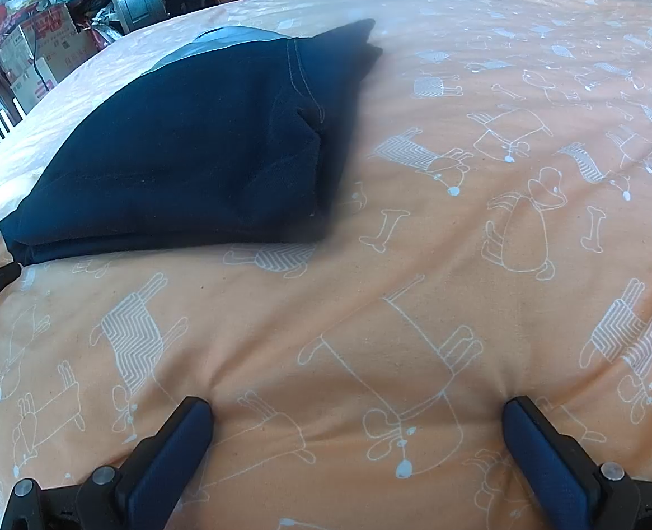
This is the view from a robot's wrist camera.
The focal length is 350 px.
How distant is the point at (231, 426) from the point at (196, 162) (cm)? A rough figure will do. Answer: 12 cm
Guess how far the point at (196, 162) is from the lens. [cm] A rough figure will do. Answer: 15 cm
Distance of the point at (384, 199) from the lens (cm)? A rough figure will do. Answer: 14 cm
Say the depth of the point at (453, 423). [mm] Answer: 81 mm
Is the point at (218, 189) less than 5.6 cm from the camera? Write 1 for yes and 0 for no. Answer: 0
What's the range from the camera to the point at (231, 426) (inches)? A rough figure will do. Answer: 4 in
